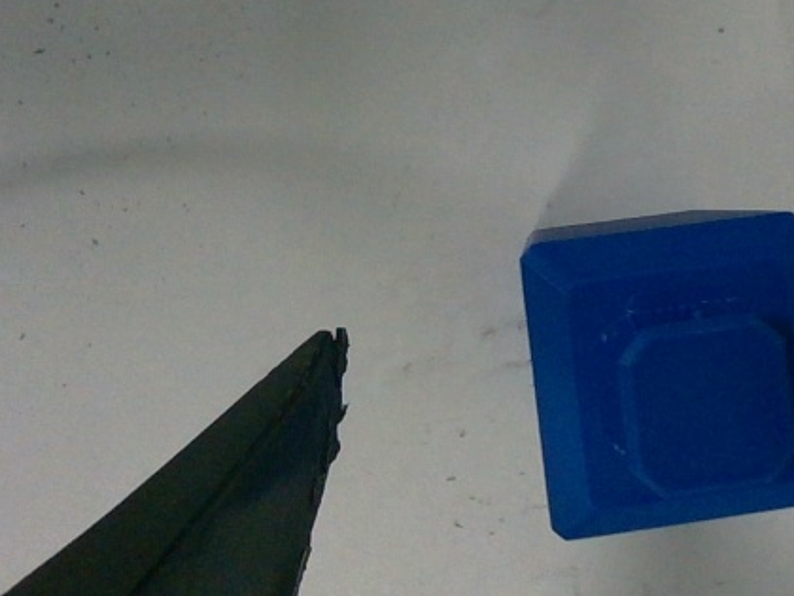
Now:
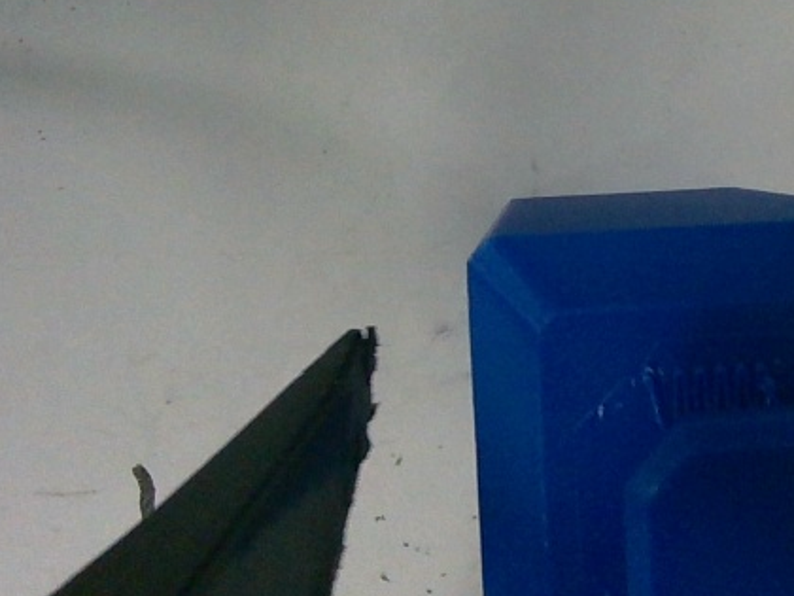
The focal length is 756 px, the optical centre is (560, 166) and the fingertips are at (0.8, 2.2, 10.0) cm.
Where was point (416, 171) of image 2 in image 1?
[462, 214]
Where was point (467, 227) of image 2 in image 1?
[503, 254]
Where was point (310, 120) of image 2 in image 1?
[382, 181]
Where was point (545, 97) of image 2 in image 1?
[553, 153]
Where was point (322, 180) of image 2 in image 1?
[392, 225]
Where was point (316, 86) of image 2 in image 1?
[383, 155]
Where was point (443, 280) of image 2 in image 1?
[487, 294]
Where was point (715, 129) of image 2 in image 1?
[681, 167]
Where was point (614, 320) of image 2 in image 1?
[611, 286]
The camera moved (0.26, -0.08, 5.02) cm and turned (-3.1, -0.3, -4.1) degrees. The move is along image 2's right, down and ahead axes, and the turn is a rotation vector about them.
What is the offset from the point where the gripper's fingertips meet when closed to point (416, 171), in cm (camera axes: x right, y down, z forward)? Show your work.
In image 1: (462, 214)
Lens distortion: small
With the camera's turn undone = (462, 214) rotated by (3.1, 0.3, 4.1) degrees = (464, 166)
Shift in x = 464 - 416 = 48 px
Pixels from centre = 464 - 560 = -96 px
Depth = (focal length * move right - pixels from centre * move ahead) / shift = (756 * 0.26 - (-96) * 5.02) / 48 = (196.56 - (-481.92)) / 48 = 678.48 / 48 = 14.1 cm
Right of the camera = (x - centre x) * depth / focal length = (416 - 560) * 14.1 / 756 = -2.7 cm
Down from the camera = (y - centre y) * depth / focal length = (171 - 166) * 14.1 / 756 = 0.1 cm
Offset = (right, down, depth) - fingertips = (-2.7, 0.1, 14.1) - (0.8, 2.2, 10.0) = (-3.5, -2.1, 4.1) cm
Would closing now pinch that exact spot? no
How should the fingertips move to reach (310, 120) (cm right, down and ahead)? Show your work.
In image 1: (382, 181)
Lens distortion: small
With the camera's turn undone = (382, 181) rotated by (3.1, 0.3, 4.1) degrees = (387, 128)
Shift in x = 387 - 310 = 77 px
Pixels from centre = 387 - 560 = -173 px
Depth = (focal length * move right - pixels from centre * move ahead) / shift = (756 * 0.26 - (-173) * 5.02) / 77 = (196.56 - (-868.46)) / 77 = 1065.02 / 77 = 13.8 cm
Right of the camera = (x - centre x) * depth / focal length = (310 - 560) * 13.8 / 756 = -4.6 cm
Down from the camera = (y - centre y) * depth / focal length = (120 - 166) * 13.8 / 756 = -0.8 cm
Offset = (right, down, depth) - fingertips = (-4.6, -0.8, 13.8) - (0.8, 2.2, 10.0) = (-5.4, -3.0, 3.8) cm
Would closing now pinch that exact spot? no
